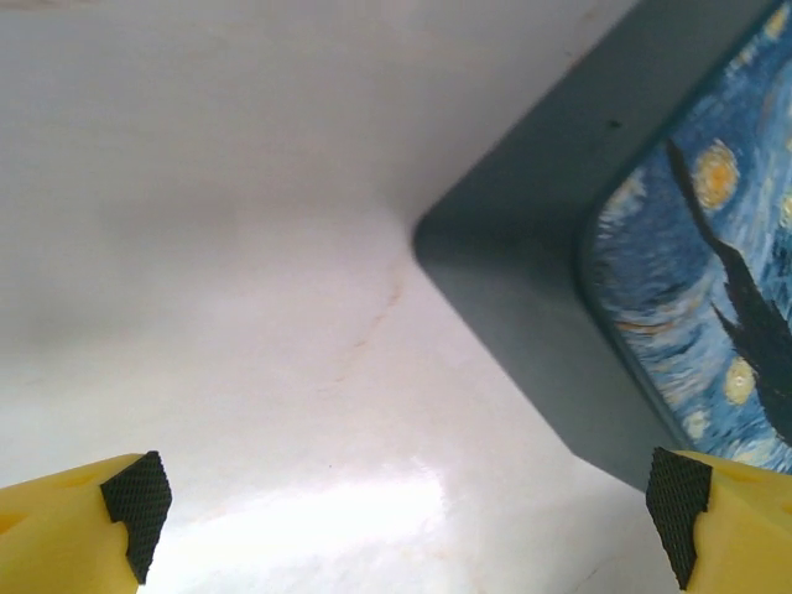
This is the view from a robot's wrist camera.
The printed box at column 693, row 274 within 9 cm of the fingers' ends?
yes
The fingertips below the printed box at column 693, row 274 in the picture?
yes
